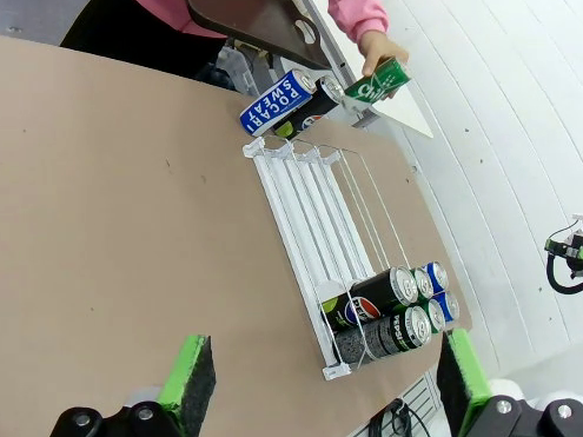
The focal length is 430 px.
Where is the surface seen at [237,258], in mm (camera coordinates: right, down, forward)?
(-71, 53, 558)

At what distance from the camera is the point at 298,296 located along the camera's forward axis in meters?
0.614

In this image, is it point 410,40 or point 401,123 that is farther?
point 410,40

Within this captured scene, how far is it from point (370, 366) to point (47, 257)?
20.57 inches

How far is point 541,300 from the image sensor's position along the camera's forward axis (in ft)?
5.569

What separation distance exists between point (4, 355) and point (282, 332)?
35.4cm

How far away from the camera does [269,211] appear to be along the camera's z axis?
649 millimetres

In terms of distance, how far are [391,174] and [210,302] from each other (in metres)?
0.709

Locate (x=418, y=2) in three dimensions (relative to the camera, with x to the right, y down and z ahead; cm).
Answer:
(72.1, -118.3, 208.4)

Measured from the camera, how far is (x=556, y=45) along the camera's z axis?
1.620 meters

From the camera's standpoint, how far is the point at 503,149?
183.1cm

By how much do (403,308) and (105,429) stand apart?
0.504 metres

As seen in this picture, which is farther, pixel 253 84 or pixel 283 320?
pixel 253 84

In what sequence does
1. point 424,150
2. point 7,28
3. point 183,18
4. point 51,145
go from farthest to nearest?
point 424,150, point 7,28, point 183,18, point 51,145

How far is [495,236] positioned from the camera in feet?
6.102

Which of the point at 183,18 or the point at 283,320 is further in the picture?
the point at 183,18

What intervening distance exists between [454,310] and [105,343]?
53.4cm

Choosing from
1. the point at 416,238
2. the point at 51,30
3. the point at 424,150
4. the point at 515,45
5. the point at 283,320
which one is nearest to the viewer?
the point at 283,320

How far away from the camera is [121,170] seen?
47.6cm

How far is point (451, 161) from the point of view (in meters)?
2.009

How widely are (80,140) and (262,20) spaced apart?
0.441m

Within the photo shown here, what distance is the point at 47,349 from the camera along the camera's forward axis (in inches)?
13.02

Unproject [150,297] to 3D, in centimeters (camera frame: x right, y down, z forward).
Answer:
(-15.1, 8.6, 43.7)
